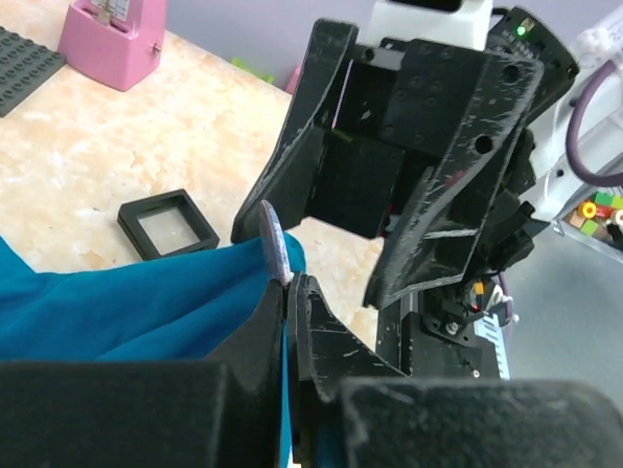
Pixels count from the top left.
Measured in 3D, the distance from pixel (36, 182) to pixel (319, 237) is 29 cm.
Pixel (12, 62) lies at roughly 47 cm from the camera.
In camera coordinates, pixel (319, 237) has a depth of 53 cm.
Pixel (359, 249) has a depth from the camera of 54 cm.
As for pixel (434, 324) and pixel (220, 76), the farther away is pixel (220, 76).
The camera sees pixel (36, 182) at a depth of 40 cm.
